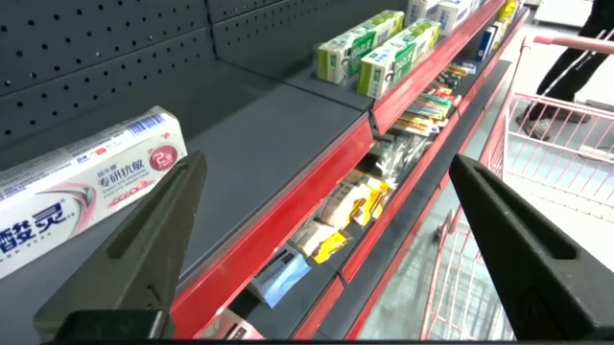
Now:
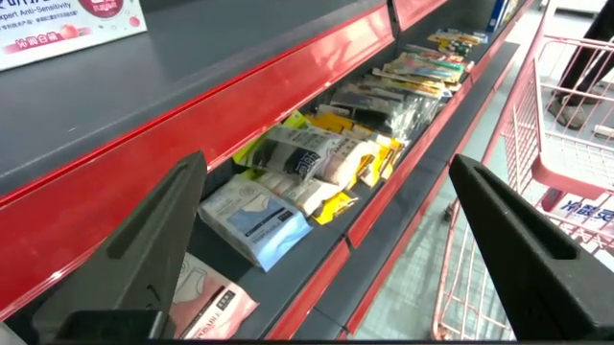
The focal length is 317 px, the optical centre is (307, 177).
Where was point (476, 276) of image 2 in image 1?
[460, 294]
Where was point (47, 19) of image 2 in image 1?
[131, 182]
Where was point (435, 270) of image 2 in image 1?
[424, 289]
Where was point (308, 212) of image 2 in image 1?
[307, 253]
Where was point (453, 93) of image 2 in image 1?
[440, 129]
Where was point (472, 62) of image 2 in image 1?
[459, 96]
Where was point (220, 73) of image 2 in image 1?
[248, 223]
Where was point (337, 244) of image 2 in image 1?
[332, 281]
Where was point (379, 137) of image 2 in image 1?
[370, 180]
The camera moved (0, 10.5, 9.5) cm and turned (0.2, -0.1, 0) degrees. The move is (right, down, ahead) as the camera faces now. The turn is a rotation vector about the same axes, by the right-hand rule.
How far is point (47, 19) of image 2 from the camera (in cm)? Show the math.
Same point in image 1: (131, 182)
Lens distortion: small
Without the rotation = (131, 182) rotated by (-0.2, 0.1, 0) degrees = (132, 183)
Shift in y = 183 - 19 = 164 px
Pixels from centre = 183 - 177 = 6 px
Depth = (focal length · move down - pixels from centre · move ahead) / shift = (317 · 10.5 - 6 · 9.5) / 164 = (3328.5 - 57) / 164 = 3271.5 / 164 = 19.9 cm
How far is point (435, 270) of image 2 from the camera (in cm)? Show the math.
Same point in image 1: (424, 289)
Lens distortion: small
Without the rotation = (424, 289) rotated by (-0.2, 0.1, 0) degrees = (425, 290)
Shift in y = 290 - 270 = 20 px
Pixels from centre = 290 - 177 = 113 px
Depth = (focal length · move down - pixels from centre · move ahead) / shift = (317 · 10.5 - 113 · 9.5) / 20 = (3328.5 - 1073.5) / 20 = 2255 / 20 = 112.8 cm
